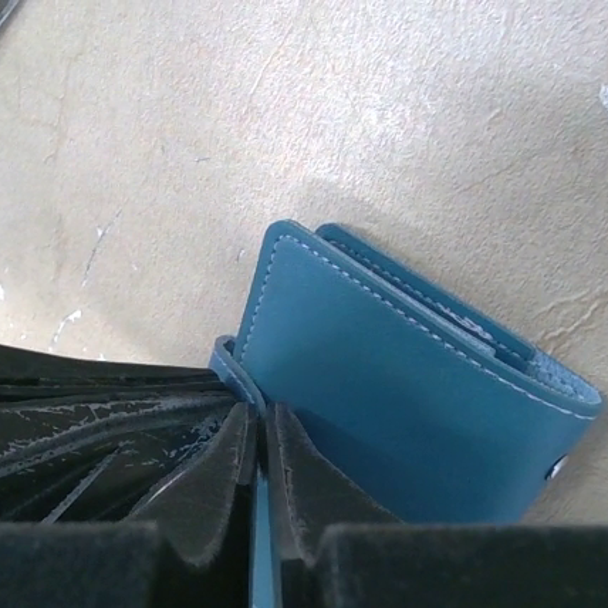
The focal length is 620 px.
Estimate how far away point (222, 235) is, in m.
0.174
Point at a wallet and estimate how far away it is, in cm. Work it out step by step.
Location: (446, 415)
Opposite edges: (248, 295), (544, 481)
Apparent span = sqrt((544 - 248)^2 + (481 - 295)^2) = 350 px
Physical span: about 7.6 cm
Distance from the camera = focal length * physical span / apparent span = 620 * 7.6 / 350 = 13.5 cm
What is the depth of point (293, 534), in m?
0.073
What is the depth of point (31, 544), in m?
0.034
